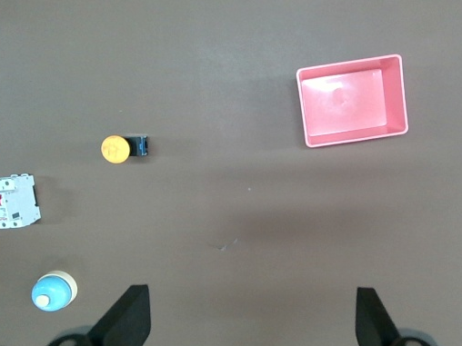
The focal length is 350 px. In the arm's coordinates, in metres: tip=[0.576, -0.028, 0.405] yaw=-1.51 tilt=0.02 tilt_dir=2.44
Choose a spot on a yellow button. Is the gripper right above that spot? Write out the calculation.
Yellow button: at (115, 146)
Where the gripper would land: (273, 173)
Error right in the image: about -0.217 m
Error up in the image: about 0.050 m
Image right, in the arm's axes = (cos(yaw), sin(yaw)) = (cos(-1.51), sin(-1.51)) = (0.061, -0.998)
Image up, in the arm's axes = (-sin(yaw), cos(yaw)) = (0.998, 0.061)
Move = error right * image right + error up * image up = -0.217 * (0.061, -0.998) + 0.050 * (0.998, 0.061) = (0.037, 0.220) m
New position = tip + move = (0.576, -0.028) + (0.037, 0.220) = (0.613, 0.192) m
Length of the move = sqrt(0.037^2 + 0.220^2) = 0.223 m
Lined up (within 0.02 m)? 0.223 >= 0.02, so no
